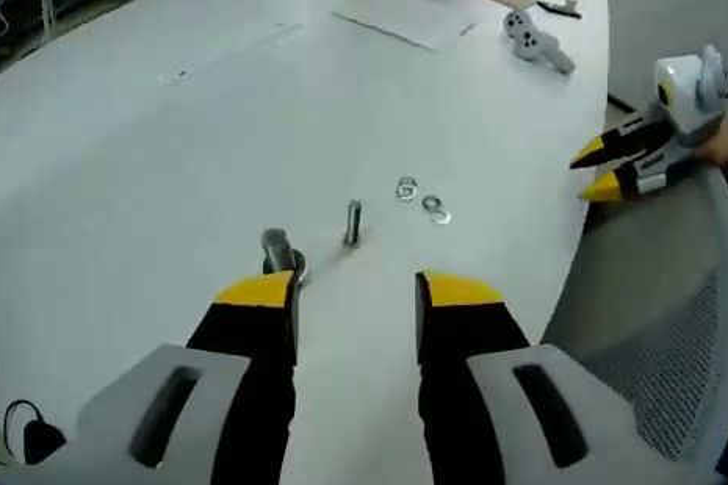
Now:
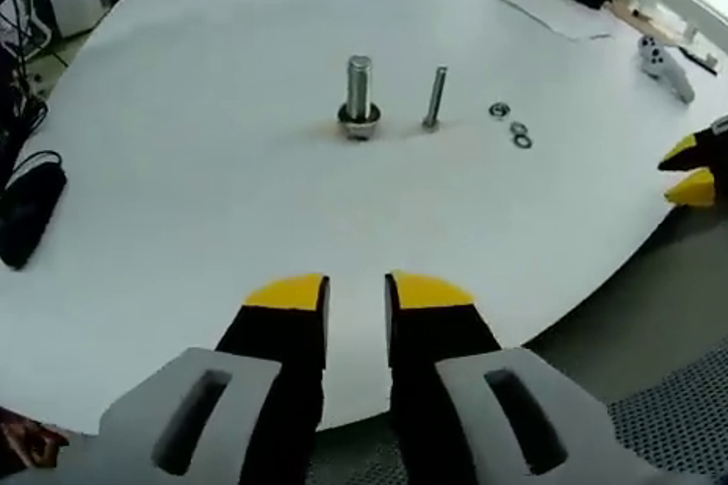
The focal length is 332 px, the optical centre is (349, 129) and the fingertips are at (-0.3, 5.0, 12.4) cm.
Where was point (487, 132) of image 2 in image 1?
[404, 222]
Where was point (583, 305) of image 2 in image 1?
[550, 325]
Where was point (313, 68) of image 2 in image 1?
[201, 200]
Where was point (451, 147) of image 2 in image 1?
[379, 260]
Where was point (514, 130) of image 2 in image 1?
[427, 207]
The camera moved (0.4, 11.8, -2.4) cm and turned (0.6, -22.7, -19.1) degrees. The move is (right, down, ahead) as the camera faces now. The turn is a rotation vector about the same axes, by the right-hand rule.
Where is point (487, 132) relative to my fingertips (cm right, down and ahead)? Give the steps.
Match in image 1: (404, 222)
Lens distortion: small
Without the rotation = (404, 222) rotated by (-0.6, 22.7, 19.1) degrees = (512, 278)
Disparity in y = 278 - 132 = 146 px
Pixels from centre = 278 - 129 = 149 px
Depth = (focal length × move down - pixels from centre × move ahead) / disparity = (332 × 11.8 - 149 × (-2.4)) / 146 = (3917.6 - (-357.6)) / 146 = 4275.2 / 146 = 29.3 cm
Right of the camera ≈ 13.0 cm
Down from the camera ≈ 0.2 cm
From the fingertips = (right, down, depth) - fingertips = (13.0, 0.2, 29.3) - (-0.3, 5.0, 12.4) = (13.3, -4.8, 16.9) cm
If I closed now, would that point be between the fingertips? no
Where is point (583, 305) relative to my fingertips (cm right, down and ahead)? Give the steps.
Match in image 1: (550, 325)
Lens distortion: too large to triangulate
Depth by eye ≈ 16.0 cm
Right of the camera ≈ 16.0 cm
Down from the camera ≈ 12.1 cm
From the fingertips = (right, down, depth) - fingertips = (16.0, 12.1, 16.0) - (-0.3, 5.0, 12.4) = (16.3, 7.1, 3.6) cm
If I closed now, would that point be between the fingertips? no
